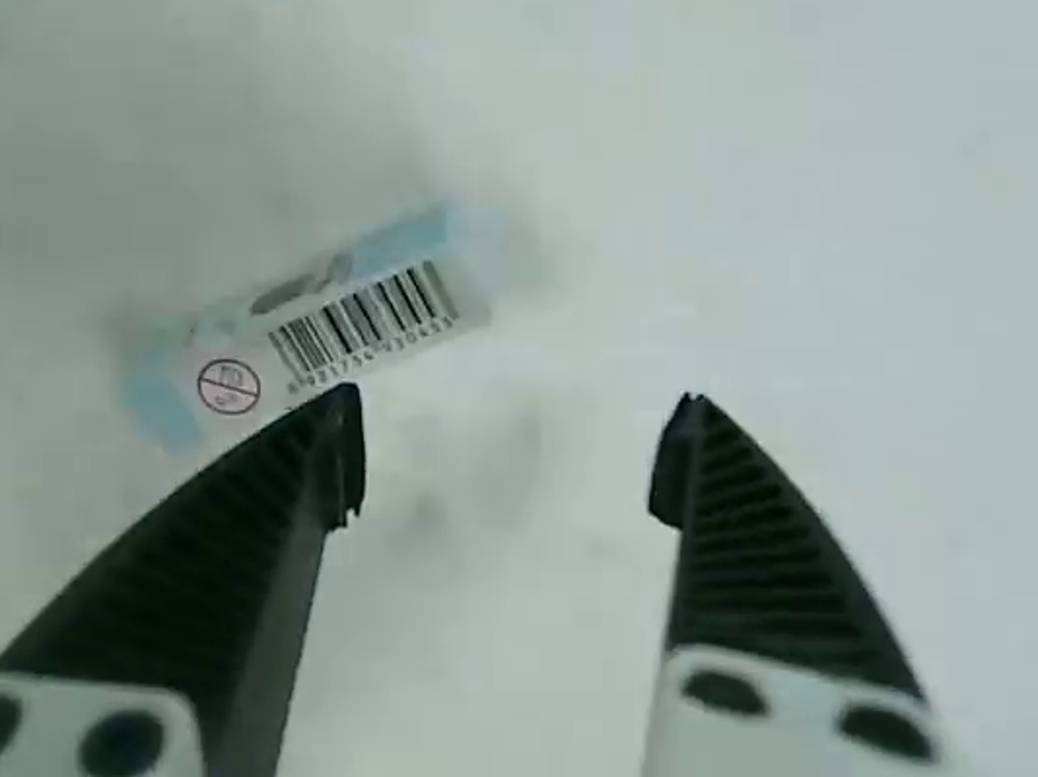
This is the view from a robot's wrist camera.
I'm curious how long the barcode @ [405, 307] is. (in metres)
0.035 m
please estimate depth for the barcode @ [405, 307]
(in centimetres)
16.8 cm
